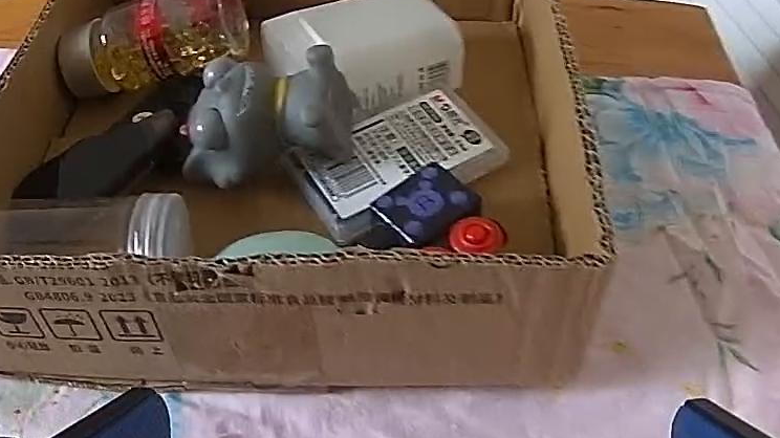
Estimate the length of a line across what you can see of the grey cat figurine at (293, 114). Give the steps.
Physical size ≈ 7.0 cm
Edges: (188, 127), (355, 107)
Size in pixels = √((355 - 188)² + (127 - 107)²) = 168 px
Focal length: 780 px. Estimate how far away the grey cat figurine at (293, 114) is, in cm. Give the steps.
Depth = focal length · physical size / size in pixels = 780 · 7.0 / 168 = 32.5 cm
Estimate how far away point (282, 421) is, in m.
0.285
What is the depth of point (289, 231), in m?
0.328
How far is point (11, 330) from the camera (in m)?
0.261
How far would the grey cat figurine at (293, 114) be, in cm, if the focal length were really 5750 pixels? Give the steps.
Depth = focal length · physical size / size in pixels = 5750 · 7.0 / 168 = 239.6 cm
